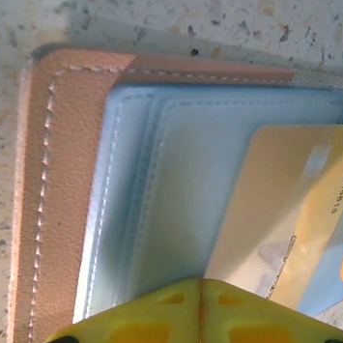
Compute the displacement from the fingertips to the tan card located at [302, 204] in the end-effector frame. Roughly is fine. Right: 30 millimeters, then up: 11 millimeters, then forward: 26 millimeters
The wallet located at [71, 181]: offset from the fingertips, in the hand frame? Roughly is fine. Left: 23 millimeters, then up: 40 millimeters, then back: 11 millimeters
